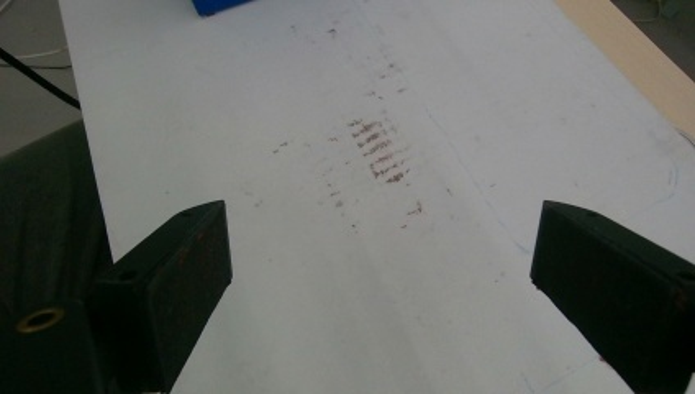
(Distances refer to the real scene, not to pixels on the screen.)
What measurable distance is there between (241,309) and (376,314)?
0.103m

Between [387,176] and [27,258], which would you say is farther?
[27,258]

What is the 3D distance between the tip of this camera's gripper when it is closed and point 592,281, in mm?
58

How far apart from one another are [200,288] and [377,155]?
0.838 ft

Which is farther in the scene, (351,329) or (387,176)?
(387,176)

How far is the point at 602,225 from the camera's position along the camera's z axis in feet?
0.250

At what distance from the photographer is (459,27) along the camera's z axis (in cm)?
38.3

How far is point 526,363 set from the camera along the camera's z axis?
259 millimetres

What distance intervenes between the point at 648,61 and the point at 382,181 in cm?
31.8

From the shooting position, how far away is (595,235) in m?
0.073

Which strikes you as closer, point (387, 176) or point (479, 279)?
point (479, 279)

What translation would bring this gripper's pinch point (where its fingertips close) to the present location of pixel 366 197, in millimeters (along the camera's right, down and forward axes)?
(8, -5, 194)

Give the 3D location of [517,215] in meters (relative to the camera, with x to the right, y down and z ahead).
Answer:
(0.145, 0.017, 0.303)

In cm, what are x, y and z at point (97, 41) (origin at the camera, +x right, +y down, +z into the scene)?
(-26.3, -16.2, 37.2)

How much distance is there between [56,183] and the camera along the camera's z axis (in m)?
0.385

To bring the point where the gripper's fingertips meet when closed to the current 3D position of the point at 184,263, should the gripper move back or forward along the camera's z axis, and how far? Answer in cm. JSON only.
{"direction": "back", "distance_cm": 3.8}

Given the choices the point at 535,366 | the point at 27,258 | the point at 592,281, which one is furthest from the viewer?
the point at 27,258

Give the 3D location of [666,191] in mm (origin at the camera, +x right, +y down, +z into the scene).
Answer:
(283, -4, 313)

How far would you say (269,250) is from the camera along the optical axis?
28.9 centimetres

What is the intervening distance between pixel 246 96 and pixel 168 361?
31.3 cm

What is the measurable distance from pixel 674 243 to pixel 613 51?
0.210 metres

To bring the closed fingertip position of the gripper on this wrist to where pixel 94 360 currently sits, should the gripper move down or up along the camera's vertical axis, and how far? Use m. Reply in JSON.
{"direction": "down", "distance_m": 0.018}

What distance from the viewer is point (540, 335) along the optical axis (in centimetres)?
26.7

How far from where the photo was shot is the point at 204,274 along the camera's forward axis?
0.083 meters

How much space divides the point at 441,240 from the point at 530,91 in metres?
0.184

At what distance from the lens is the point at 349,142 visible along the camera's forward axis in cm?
32.7

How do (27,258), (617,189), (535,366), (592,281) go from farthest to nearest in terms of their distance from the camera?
(27,258) > (617,189) > (535,366) > (592,281)
